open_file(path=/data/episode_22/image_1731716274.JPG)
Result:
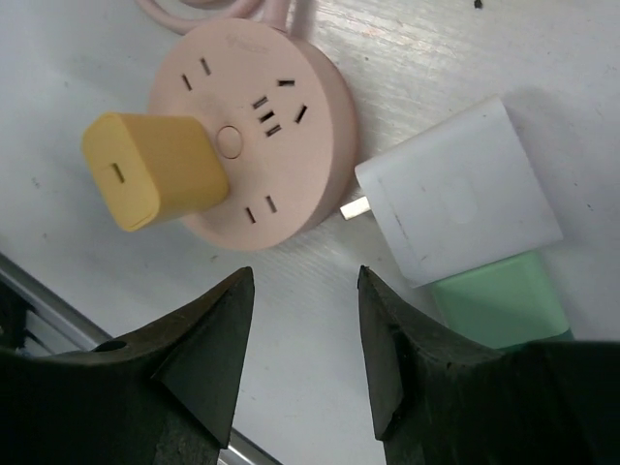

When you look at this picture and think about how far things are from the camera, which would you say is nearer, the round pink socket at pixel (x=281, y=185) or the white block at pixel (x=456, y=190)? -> white block
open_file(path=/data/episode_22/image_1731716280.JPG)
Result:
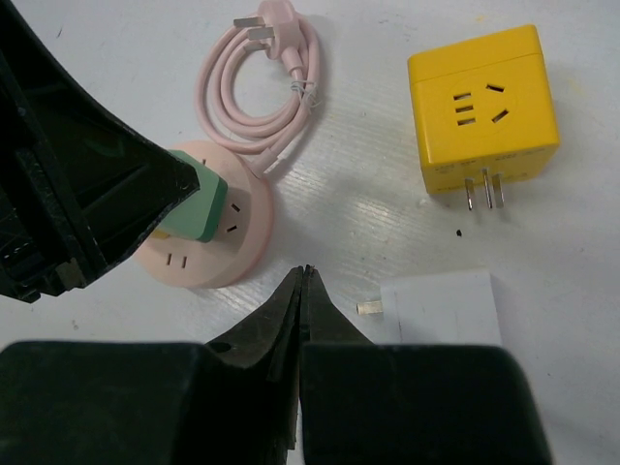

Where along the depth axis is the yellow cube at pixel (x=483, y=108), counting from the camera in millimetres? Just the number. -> 170
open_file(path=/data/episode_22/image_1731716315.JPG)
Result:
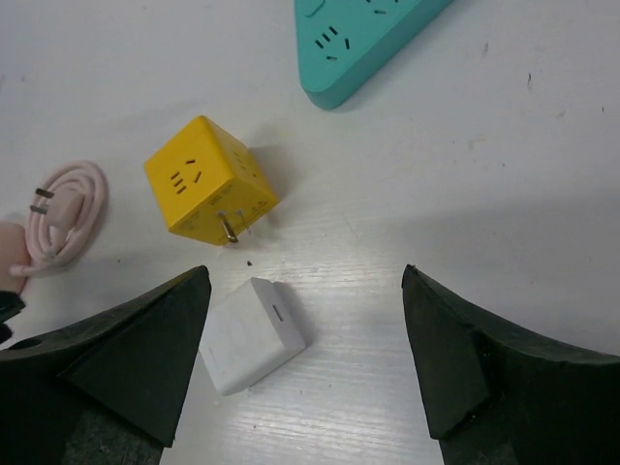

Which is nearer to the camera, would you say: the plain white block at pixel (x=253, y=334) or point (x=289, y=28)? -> plain white block at pixel (x=253, y=334)
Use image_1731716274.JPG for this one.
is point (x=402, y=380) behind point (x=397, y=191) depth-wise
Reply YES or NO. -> NO
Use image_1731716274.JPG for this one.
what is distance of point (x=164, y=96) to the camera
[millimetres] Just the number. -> 175
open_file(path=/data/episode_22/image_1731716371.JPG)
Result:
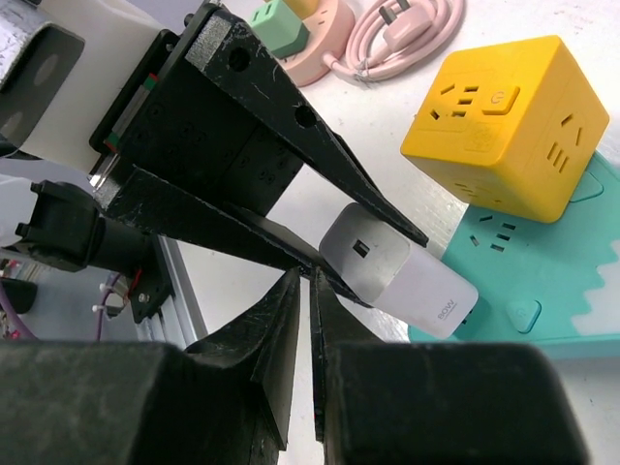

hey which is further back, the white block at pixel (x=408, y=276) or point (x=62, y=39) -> white block at pixel (x=408, y=276)
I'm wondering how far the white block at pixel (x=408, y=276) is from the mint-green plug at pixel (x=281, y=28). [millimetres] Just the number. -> 297
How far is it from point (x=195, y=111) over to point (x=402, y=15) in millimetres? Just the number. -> 217
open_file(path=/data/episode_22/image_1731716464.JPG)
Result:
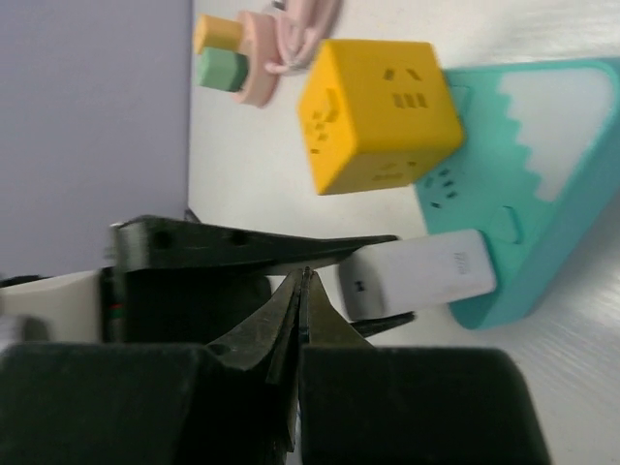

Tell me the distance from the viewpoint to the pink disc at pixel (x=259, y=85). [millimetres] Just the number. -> 418
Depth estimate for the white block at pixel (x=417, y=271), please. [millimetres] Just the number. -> 165
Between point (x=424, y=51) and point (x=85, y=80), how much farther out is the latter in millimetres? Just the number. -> 451
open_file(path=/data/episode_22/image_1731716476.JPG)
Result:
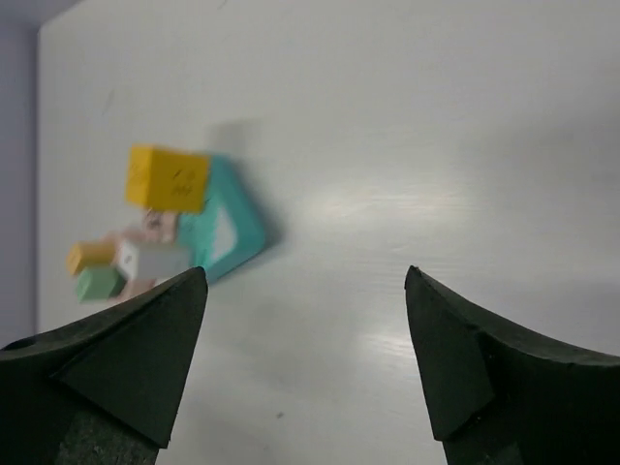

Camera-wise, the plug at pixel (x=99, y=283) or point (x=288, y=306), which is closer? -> point (x=288, y=306)
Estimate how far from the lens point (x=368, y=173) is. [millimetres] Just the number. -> 324
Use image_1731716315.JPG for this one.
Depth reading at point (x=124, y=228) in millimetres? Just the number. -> 341
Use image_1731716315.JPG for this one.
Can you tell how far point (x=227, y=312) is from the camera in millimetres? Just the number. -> 244
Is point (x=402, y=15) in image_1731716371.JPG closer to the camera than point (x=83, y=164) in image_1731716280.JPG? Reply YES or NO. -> NO
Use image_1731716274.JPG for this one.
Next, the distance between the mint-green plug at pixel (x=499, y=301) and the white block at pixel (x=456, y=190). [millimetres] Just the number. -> 45
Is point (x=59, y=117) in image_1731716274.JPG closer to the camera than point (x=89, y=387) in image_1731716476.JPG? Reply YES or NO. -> NO
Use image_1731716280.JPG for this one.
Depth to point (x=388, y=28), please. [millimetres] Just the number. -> 255
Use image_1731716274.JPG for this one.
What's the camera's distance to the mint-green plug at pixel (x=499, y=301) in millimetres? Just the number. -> 138
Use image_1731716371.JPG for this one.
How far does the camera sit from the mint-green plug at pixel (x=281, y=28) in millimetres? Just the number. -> 352
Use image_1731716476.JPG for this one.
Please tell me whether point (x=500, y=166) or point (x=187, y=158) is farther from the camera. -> point (x=187, y=158)
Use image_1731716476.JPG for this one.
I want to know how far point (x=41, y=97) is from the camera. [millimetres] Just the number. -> 688
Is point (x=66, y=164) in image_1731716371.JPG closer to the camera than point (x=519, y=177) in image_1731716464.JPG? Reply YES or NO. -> YES
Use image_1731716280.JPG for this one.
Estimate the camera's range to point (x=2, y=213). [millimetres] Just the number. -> 104
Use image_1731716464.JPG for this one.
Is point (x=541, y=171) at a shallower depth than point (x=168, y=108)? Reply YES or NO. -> YES
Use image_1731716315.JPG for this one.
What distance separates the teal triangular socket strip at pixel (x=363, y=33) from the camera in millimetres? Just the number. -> 247
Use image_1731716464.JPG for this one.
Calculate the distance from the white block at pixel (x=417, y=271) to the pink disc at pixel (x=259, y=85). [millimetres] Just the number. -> 327
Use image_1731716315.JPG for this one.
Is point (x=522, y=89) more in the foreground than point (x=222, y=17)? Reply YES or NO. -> YES
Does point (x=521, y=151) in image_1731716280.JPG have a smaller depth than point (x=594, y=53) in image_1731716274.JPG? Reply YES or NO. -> NO
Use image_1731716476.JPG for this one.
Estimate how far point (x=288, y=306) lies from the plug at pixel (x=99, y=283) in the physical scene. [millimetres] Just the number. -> 240
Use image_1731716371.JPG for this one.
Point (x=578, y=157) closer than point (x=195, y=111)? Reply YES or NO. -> NO
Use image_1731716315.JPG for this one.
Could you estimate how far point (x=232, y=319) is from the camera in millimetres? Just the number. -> 241
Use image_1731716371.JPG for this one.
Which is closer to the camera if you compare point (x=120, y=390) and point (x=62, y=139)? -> point (x=120, y=390)
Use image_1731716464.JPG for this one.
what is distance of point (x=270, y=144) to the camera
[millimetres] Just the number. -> 449
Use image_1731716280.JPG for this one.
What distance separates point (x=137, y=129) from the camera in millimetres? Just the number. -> 316
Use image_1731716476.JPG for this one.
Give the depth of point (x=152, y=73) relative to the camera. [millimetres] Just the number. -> 500
